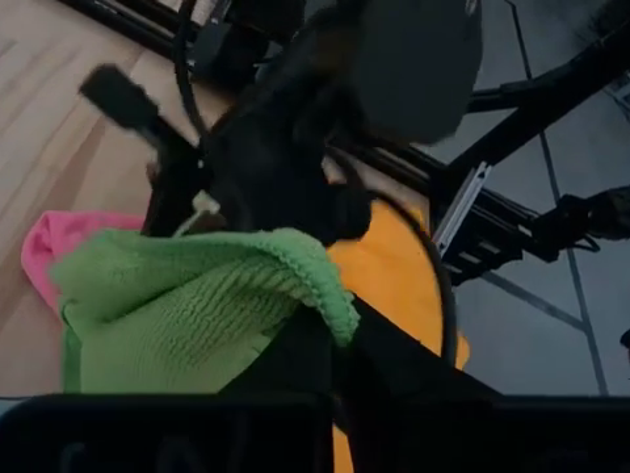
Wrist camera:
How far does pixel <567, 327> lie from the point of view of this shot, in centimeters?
around 230.1 cm
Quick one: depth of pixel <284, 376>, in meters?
around 0.062 m
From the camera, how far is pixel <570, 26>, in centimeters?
around 458.5 cm
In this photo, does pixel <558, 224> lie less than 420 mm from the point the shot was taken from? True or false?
false
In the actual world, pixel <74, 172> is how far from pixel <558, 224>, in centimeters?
around 73.9 cm
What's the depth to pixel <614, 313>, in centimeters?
around 260.4 cm
